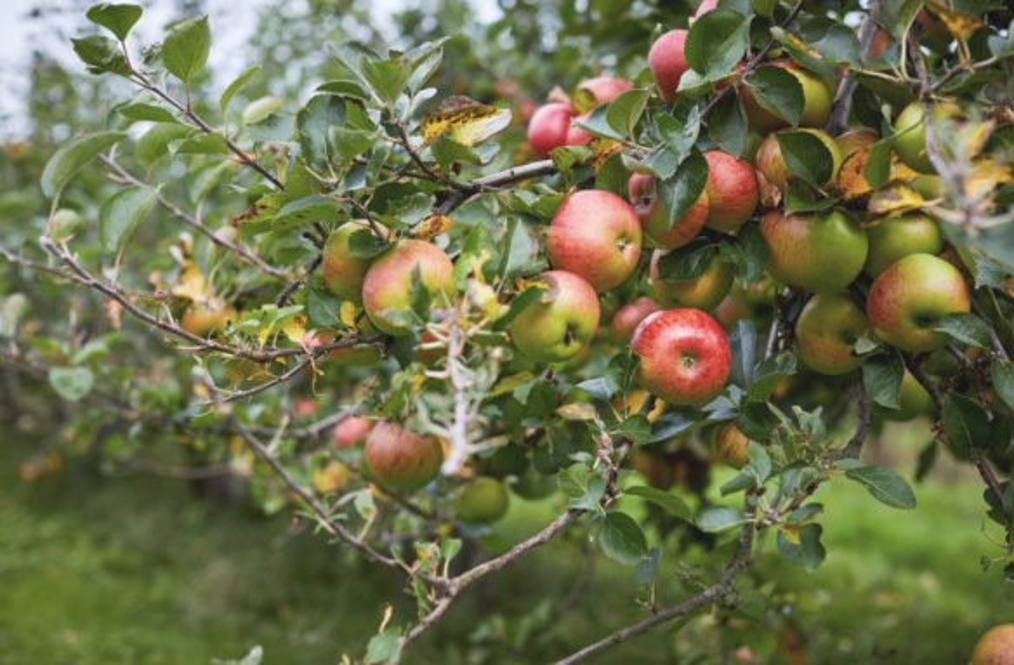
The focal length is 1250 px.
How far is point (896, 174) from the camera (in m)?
0.834
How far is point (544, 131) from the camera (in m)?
1.027
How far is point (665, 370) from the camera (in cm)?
86.4
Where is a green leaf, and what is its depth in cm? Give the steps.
Position in the image: (75, 160)
Endpoints: (42, 184), (125, 132)
Size in the image = √((125 − 42)² + (184 − 132)²) = 98 px
Real size ≈ 7.0 cm
Depth = focal length × real size / size in the image = 1250 × 7.0 / 98 = 89.3 cm
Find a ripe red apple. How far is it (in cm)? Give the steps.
Position in the image: (915, 301)
Endpoints: (877, 335), (955, 268)
Size in the image = √((955 − 877)² + (335 − 268)²) = 103 px
Real size ≈ 6.9 cm
Depth = focal length × real size / size in the image = 1250 × 6.9 / 103 = 83.7 cm
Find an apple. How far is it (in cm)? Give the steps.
Position in the image: (815, 249)
Endpoints: (764, 240), (865, 259)
Size in the image = √((865 − 764)² + (259 − 240)²) = 103 px
Real size ≈ 6.9 cm
Depth = focal length × real size / size in the image = 1250 × 6.9 / 103 = 83.7 cm
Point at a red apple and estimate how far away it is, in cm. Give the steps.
Position in the image: (594, 238)
Endpoints: (568, 197), (622, 280)
Size in the image = √((622 − 568)² + (280 − 197)²) = 99 px
Real size ≈ 6.7 cm
Depth = focal length × real size / size in the image = 1250 × 6.7 / 99 = 84.6 cm
